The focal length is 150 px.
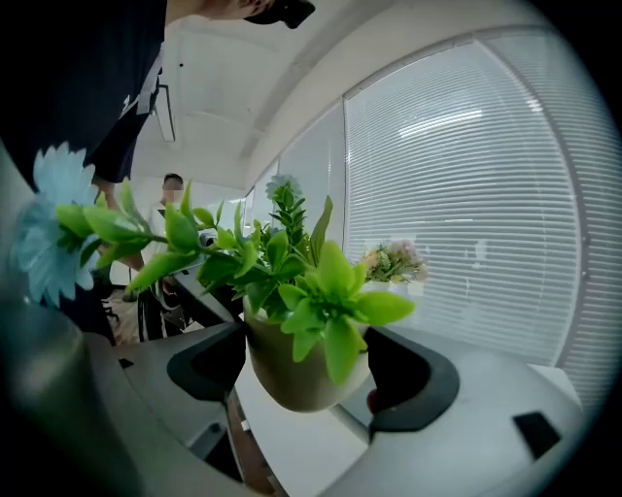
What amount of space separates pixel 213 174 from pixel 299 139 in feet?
8.908

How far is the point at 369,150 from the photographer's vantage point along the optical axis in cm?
72.2

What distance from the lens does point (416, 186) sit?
53.2 cm

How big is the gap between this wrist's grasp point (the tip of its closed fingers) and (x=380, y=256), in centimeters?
42.1

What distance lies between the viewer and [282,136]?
5.807 ft

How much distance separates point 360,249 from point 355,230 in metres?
0.114

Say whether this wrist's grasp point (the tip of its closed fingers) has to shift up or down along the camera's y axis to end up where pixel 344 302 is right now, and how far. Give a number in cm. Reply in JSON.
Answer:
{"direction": "up", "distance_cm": 2.2}

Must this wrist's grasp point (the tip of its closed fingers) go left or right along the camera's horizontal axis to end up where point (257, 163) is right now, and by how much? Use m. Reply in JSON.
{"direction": "left", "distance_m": 1.139}

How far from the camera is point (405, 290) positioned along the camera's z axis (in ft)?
1.820

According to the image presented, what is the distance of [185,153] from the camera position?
7.854ft

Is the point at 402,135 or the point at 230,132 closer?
the point at 402,135

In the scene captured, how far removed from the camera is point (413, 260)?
1.409 feet

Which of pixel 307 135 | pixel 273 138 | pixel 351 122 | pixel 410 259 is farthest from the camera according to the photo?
pixel 273 138

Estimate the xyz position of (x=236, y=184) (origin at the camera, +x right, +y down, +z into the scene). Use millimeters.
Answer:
(-1863, -1567, 3331)

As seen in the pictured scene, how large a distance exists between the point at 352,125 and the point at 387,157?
42.6cm

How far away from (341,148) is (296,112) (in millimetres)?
1282

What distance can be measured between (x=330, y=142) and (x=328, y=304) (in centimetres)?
125.1

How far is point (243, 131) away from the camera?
8.163ft

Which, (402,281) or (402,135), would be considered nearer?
(402,281)

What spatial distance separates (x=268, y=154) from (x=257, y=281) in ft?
8.912

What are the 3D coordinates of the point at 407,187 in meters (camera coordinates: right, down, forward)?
(0.437, -0.265, 0.563)

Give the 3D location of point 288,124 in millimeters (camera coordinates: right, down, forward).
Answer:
(-301, -1659, 1646)

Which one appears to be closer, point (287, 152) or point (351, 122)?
point (351, 122)

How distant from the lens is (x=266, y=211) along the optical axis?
2029 millimetres

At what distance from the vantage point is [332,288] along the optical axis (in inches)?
3.20

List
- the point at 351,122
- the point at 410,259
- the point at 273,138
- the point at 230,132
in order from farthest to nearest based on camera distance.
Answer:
the point at 230,132
the point at 273,138
the point at 351,122
the point at 410,259

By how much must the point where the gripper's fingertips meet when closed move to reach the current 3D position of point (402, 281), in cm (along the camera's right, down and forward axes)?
(32.8, 6.6, 34.8)
